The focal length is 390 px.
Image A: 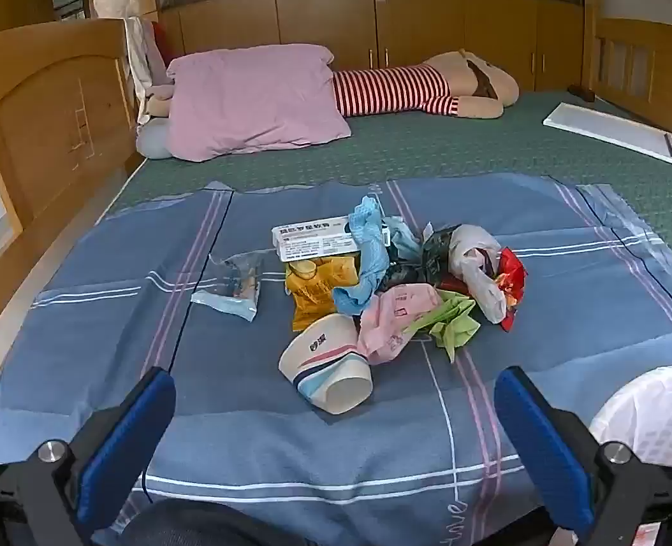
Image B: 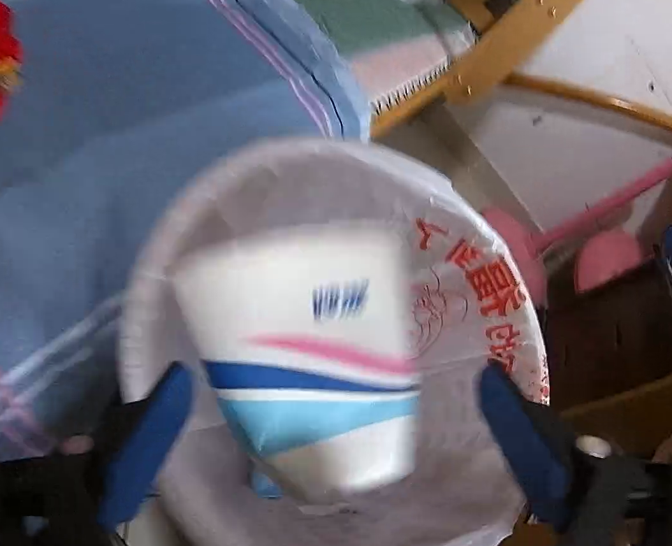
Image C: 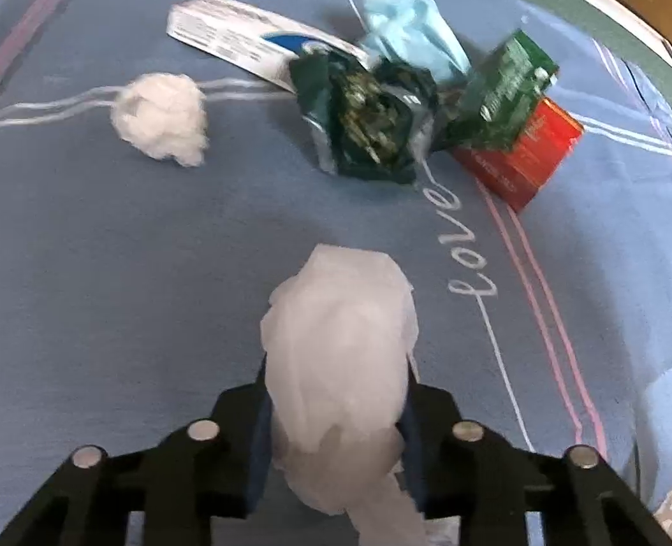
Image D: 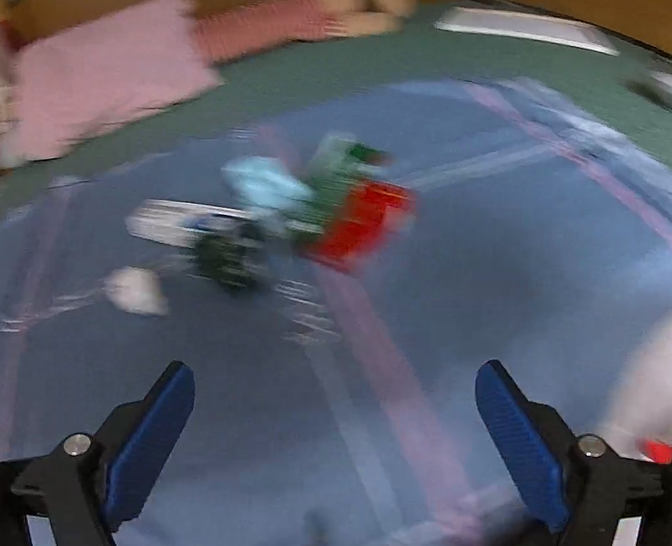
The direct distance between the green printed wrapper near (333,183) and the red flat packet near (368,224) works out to 51 mm.
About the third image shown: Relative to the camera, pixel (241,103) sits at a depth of 200 mm.
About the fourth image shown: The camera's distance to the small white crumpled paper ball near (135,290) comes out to 304 mm.
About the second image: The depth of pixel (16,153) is 160 mm.
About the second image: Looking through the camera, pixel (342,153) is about 233 mm away.
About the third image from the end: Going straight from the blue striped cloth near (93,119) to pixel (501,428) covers 262 mm.
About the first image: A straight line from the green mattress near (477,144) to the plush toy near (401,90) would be 372 mm long.
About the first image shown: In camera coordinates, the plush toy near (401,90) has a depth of 1144 mm.
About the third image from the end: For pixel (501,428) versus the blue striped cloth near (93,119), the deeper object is the blue striped cloth near (93,119).
